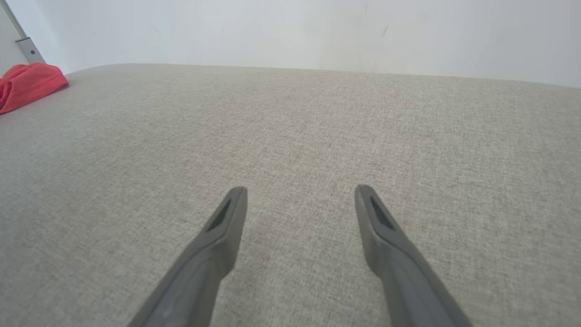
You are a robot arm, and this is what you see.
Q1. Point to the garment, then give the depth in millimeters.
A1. (5, 90), 309 mm

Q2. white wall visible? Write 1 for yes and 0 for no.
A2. 1

